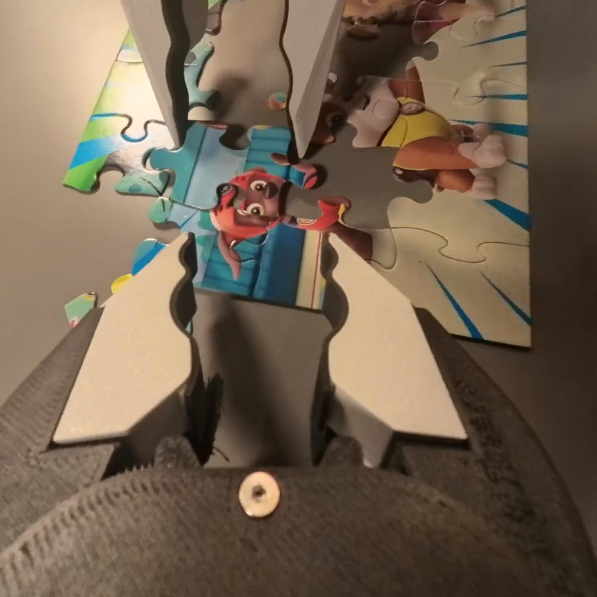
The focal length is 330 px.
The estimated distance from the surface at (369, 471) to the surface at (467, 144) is 16.8cm.
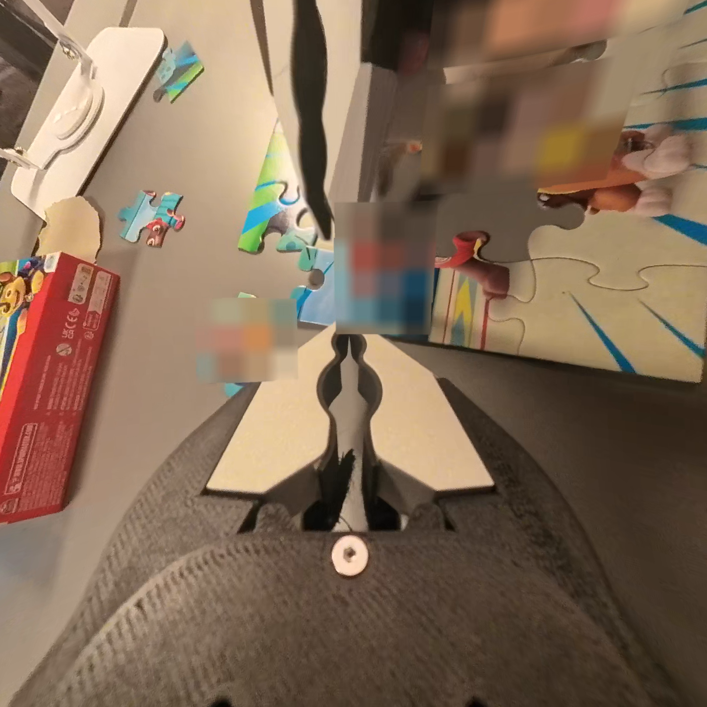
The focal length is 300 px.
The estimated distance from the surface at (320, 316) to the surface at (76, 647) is 14.2cm.
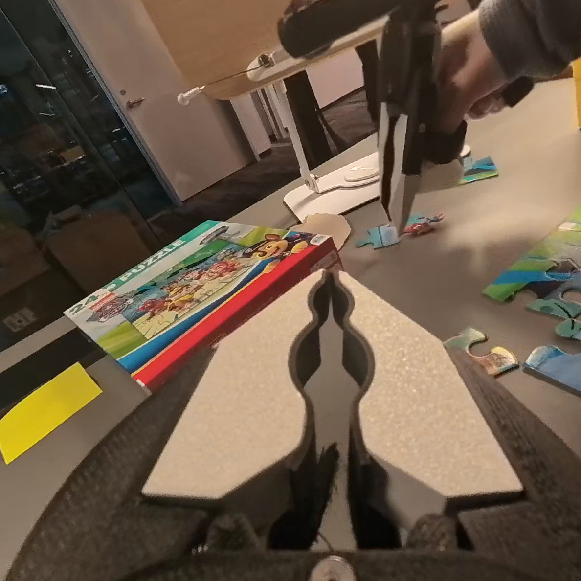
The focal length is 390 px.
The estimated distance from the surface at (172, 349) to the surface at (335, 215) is 25.2cm.
